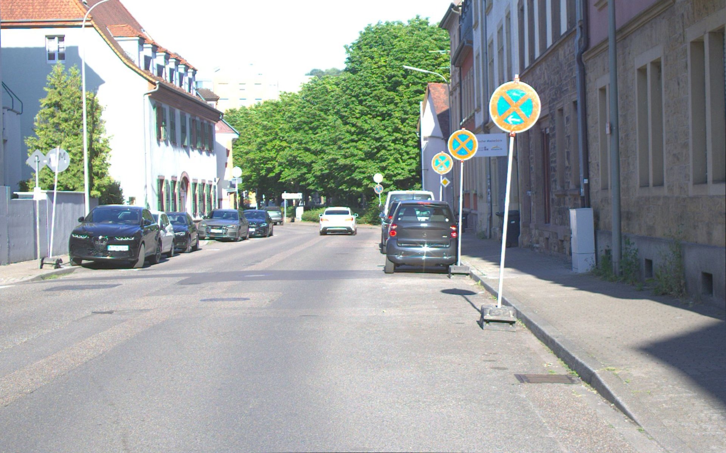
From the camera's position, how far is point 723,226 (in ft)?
51.6

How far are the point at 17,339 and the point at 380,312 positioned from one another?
16.2 ft

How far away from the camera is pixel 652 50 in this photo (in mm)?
19718

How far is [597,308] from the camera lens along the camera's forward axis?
16.7m

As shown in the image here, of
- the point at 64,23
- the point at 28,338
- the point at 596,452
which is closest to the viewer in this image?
the point at 596,452

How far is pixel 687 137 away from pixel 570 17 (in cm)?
1196

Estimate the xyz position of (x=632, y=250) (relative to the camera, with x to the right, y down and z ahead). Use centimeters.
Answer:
(443, 46, 2111)

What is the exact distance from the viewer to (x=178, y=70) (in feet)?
217

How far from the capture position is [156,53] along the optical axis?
62.0 m

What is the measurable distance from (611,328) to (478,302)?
186 inches

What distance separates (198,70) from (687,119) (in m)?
56.4

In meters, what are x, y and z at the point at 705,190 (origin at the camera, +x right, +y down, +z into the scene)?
(4.43, -0.40, 16.65)

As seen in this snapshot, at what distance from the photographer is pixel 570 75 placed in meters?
28.5

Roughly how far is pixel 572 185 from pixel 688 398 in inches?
728

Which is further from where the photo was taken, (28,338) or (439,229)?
(439,229)

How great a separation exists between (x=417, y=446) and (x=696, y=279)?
9.20 m

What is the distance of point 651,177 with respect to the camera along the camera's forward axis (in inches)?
797

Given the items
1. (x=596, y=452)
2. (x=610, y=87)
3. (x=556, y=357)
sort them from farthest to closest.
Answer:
(x=610, y=87), (x=556, y=357), (x=596, y=452)

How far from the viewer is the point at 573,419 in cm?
978

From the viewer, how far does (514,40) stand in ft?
131

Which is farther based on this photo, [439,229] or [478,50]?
[478,50]

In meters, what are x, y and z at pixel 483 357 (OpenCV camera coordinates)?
(1.26, 1.38, 13.24)

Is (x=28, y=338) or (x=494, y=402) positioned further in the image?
(x=28, y=338)
